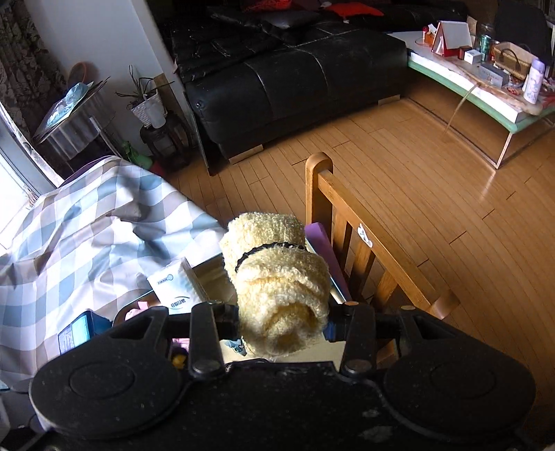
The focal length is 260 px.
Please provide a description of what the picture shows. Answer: A black gripper is positioned around a rolled cream towel in a room with a wooden floor, a black sofa, a wooden chair and a checked cloth.
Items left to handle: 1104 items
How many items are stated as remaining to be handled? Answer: 1104 items
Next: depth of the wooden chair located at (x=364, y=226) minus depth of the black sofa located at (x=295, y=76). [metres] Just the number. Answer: -0.609
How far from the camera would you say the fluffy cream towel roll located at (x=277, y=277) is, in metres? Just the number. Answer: 0.105
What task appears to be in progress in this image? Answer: A gripper appears to be holding or moving a rolled, fluffy cream towel.
